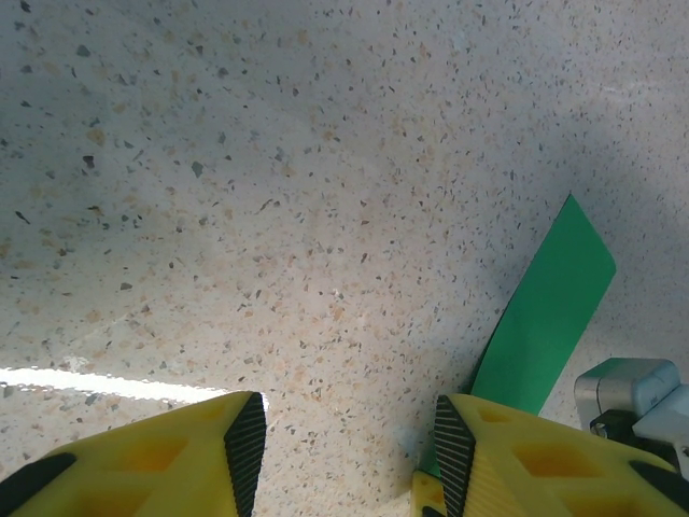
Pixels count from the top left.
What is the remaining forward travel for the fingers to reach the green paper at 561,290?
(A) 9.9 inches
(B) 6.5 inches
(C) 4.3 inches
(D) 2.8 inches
(B) 6.5 inches
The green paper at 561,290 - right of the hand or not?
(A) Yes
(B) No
(A) Yes
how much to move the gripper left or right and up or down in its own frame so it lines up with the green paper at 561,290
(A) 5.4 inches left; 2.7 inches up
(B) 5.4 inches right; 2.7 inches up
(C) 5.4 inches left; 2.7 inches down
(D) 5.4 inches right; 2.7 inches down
(D) 5.4 inches right; 2.7 inches down
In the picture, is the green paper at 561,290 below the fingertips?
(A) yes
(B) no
(B) no
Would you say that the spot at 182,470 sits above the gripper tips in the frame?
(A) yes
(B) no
(B) no
